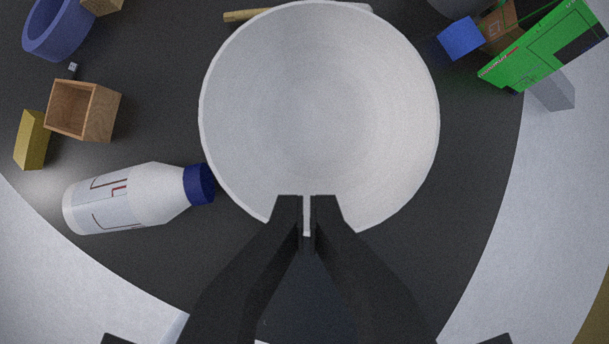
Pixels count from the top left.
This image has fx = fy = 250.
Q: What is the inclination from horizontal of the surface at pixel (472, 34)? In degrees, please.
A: 0
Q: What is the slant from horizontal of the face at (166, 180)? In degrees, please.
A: 33
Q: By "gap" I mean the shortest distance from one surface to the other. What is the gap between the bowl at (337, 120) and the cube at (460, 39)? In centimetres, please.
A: 7.3
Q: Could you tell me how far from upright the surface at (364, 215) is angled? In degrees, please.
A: 23
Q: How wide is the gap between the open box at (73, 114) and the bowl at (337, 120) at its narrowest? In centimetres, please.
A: 10.6
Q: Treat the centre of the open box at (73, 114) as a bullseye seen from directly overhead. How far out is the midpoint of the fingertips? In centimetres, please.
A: 22.0
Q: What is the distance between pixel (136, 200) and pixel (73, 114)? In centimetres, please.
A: 15.4
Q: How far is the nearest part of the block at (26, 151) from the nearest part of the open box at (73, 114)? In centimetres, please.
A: 3.5
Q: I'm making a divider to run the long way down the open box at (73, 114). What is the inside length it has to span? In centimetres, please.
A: 6.5
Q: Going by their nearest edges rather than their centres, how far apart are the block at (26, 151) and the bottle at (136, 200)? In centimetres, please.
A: 9.6
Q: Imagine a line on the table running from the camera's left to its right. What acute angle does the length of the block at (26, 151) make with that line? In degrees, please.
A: 64
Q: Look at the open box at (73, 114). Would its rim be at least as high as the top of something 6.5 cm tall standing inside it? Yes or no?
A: no
